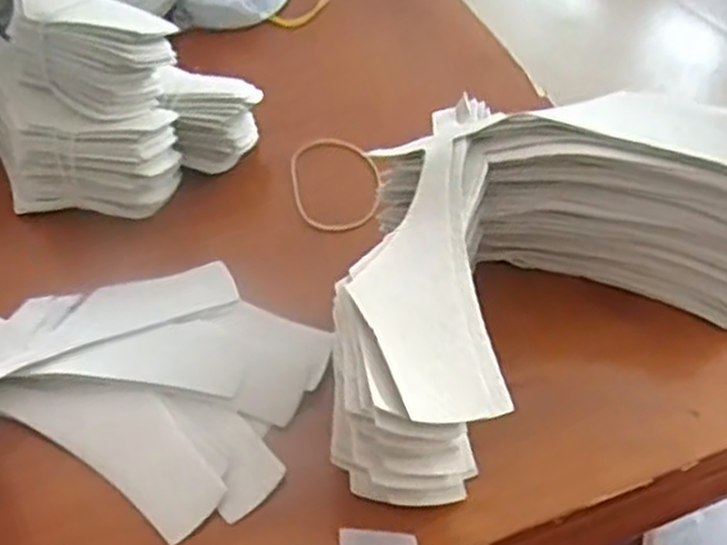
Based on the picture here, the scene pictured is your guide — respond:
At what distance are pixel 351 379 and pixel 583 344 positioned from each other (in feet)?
0.631

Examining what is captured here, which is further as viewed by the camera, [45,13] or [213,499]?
[45,13]

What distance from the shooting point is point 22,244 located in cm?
57.1

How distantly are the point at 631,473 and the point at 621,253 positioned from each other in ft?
0.443

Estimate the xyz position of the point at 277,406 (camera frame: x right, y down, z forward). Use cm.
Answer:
(-5.0, 7.7, 48.2)

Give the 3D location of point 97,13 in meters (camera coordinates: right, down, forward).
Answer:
(-0.164, -0.160, 0.513)

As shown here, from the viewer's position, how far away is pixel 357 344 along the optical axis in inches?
15.67

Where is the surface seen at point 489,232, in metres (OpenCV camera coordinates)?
(0.079, -0.025, 0.537)

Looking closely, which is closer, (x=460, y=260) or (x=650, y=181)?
(x=460, y=260)

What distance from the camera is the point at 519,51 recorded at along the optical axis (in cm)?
147.3

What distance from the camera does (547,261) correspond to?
1.782 ft

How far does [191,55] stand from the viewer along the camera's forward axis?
2.285 ft

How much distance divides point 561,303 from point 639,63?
1.702 metres

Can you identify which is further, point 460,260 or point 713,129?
point 713,129

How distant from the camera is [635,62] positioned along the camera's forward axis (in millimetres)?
2079

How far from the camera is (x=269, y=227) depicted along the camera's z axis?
1.929 feet

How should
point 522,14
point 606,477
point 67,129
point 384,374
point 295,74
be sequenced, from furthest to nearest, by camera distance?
1. point 522,14
2. point 295,74
3. point 67,129
4. point 606,477
5. point 384,374

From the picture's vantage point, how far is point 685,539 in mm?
759

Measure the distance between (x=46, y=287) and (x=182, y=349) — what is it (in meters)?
0.119

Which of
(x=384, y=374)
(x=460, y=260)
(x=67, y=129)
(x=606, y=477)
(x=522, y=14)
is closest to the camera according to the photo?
(x=384, y=374)

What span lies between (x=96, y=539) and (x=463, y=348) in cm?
21.6

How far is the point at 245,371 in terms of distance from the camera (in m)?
0.491

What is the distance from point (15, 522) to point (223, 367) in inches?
5.42
